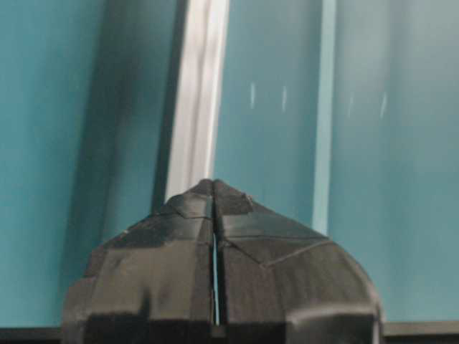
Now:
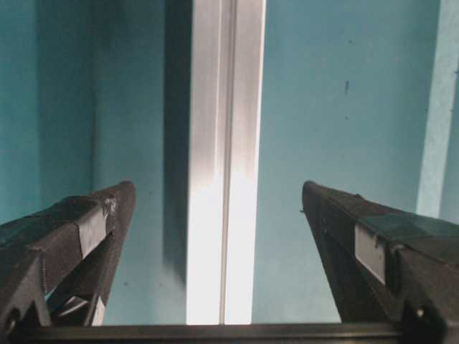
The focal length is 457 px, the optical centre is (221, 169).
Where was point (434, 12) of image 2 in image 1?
[310, 163]
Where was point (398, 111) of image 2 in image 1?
[293, 217]
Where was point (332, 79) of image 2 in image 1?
[254, 197]
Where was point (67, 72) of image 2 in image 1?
[98, 184]
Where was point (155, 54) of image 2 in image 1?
[152, 178]
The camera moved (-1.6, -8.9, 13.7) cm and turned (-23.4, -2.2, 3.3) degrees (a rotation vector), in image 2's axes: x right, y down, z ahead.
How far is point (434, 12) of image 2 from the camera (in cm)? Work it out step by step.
In image 1: (310, 163)
Lens distortion: small
Without the rotation = (310, 163) rotated by (23.4, 2.2, -3.3) degrees = (332, -43)
Shift in x = 332 - 434 = -102 px
Pixels from centre = 332 - 221 = 111 px
Depth = (focal length * move right - pixels from centre * move ahead) / shift = (457 * (-1.6) - 111 * 13.7) / (-102) = (-731.2 - 1520.7) / (-102) = -2251.9 / (-102) = 22.1 cm
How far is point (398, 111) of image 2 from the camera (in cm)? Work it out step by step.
In image 1: (293, 217)
Lens distortion: small
Without the rotation = (293, 217) rotated by (23.4, 2.2, -3.3) degrees = (312, 20)
Shift in y = 20 - 111 = -91 px
Pixels from centre = 20 - 169 = -149 px
Depth = (focal length * move down - pixels from centre * move ahead) / shift = (457 * (-8.9) - (-149) * 13.7) / (-91) = (-4067.3 - (-2041.3)) / (-91) = -2026 / (-91) = 22.3 cm
